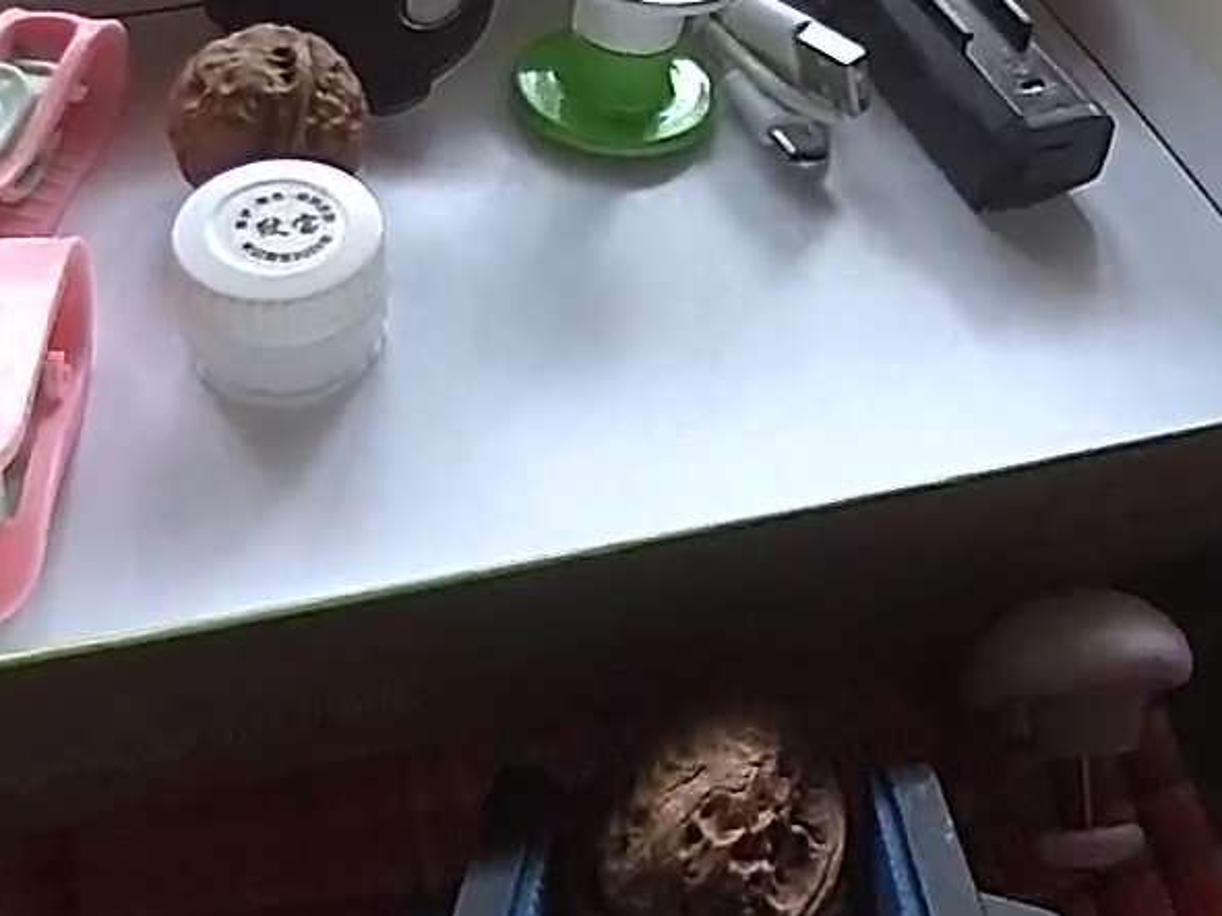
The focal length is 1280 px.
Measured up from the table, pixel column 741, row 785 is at 2.9 cm.
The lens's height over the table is 12.6 cm.
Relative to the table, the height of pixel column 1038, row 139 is 1.8 cm.
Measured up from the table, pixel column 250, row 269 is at 2.1 cm.
